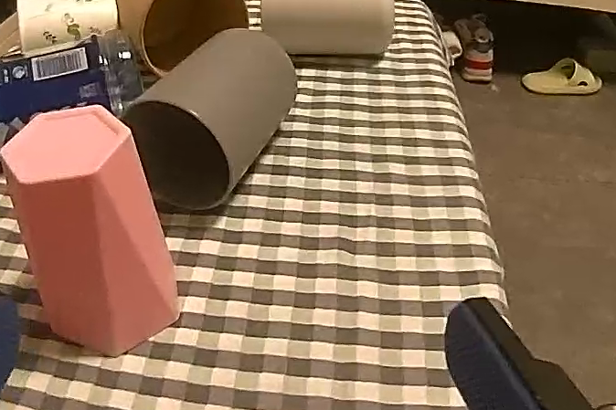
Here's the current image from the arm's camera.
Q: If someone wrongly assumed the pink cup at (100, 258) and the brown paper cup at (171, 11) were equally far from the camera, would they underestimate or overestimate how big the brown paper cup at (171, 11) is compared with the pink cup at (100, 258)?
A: Underestimate.
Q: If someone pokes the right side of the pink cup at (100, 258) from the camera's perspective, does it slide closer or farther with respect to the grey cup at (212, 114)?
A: Farther.
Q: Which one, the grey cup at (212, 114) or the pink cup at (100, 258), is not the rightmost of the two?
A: The pink cup.
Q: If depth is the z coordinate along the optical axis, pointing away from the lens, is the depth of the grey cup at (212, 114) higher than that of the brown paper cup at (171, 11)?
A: No.
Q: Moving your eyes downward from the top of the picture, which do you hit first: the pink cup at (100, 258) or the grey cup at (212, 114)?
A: The grey cup.
